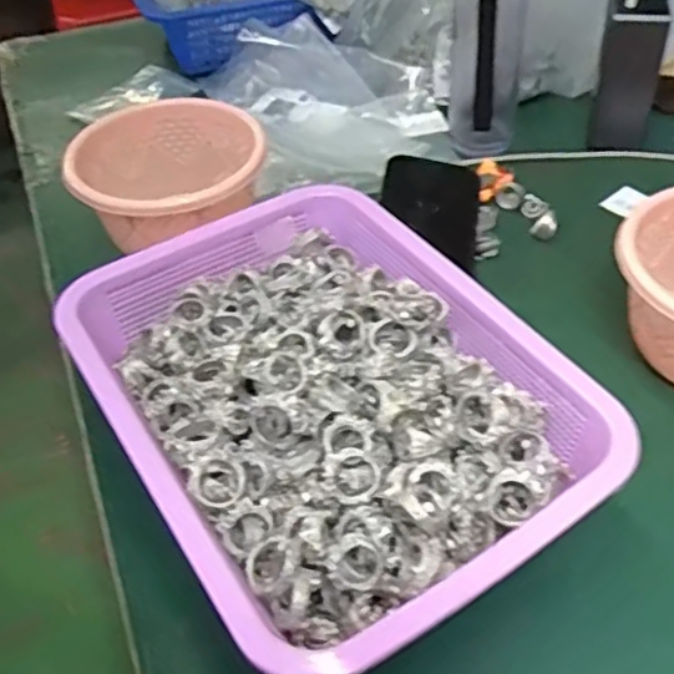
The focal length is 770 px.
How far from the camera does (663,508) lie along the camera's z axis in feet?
1.444

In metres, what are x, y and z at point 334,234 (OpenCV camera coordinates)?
(-0.002, -0.074, 0.550)

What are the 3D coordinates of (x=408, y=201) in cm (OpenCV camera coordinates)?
(7.6, -14.5, 81.2)

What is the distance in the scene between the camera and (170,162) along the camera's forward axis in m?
0.654

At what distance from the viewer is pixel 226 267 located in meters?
0.530

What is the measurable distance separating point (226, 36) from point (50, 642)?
3.011 feet

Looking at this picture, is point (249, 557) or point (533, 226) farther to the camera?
point (533, 226)

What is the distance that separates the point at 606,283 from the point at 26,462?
3.806ft

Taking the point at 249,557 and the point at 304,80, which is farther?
the point at 304,80

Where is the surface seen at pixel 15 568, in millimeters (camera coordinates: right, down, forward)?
(-562, 405, 1367)

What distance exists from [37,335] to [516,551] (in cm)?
127.7

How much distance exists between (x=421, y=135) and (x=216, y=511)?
49.0cm

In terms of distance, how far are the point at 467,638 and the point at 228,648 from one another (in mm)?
134

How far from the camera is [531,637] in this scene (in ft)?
1.407

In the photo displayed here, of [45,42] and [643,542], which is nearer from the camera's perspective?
[643,542]

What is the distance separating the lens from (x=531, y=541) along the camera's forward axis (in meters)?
0.347

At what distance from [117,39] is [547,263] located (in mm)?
576

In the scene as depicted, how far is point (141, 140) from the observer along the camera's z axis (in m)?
0.633

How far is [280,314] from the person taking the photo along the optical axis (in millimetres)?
459

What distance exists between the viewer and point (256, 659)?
31.8 centimetres

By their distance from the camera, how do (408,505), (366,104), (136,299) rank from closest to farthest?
(408,505), (136,299), (366,104)

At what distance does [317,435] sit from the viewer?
0.416m

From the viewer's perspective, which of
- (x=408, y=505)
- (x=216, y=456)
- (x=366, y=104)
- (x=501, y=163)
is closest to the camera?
(x=408, y=505)
